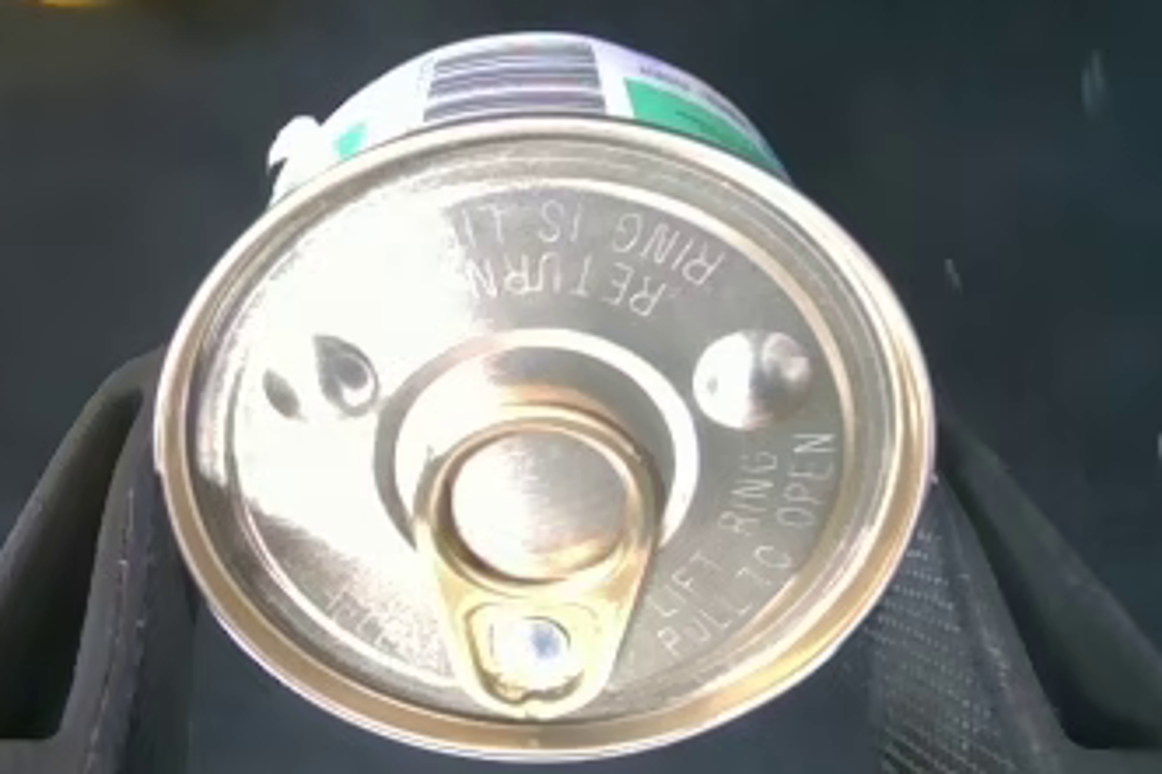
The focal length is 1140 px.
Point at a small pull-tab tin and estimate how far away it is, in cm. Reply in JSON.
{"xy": [533, 565], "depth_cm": 10.6}
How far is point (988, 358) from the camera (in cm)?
16.9
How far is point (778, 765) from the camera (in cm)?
21.2
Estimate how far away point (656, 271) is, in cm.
10.0
